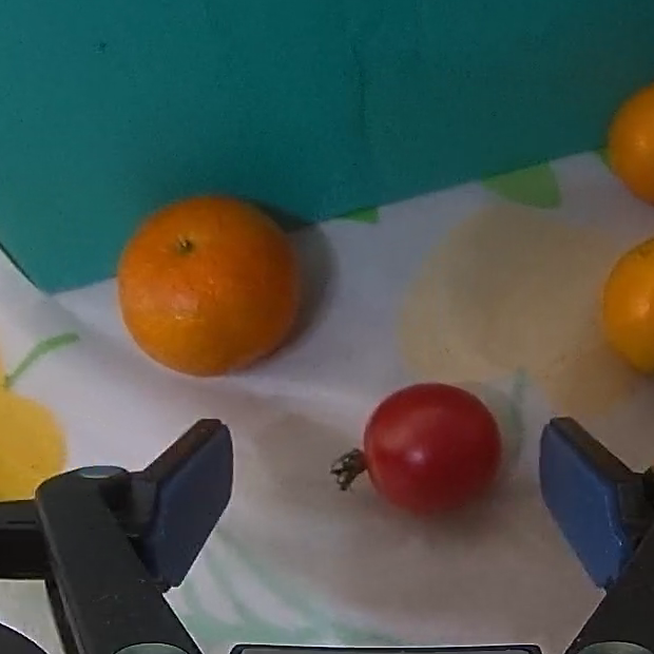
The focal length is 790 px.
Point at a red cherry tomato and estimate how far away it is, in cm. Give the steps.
Position in the image: (434, 446)
Endpoints: (369, 479), (496, 419)
Size in the image = sqrt((496 - 369)**2 + (479 - 419)**2) = 140 px
Actual size ~ 2.9 cm
Depth = focal length * actual size / size in the image = 790 * 2.9 / 140 = 16.4 cm
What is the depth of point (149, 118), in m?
0.176
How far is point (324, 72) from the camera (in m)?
0.177
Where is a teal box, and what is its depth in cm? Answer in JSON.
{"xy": [381, 12], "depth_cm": 16.7}
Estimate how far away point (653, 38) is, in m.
0.190
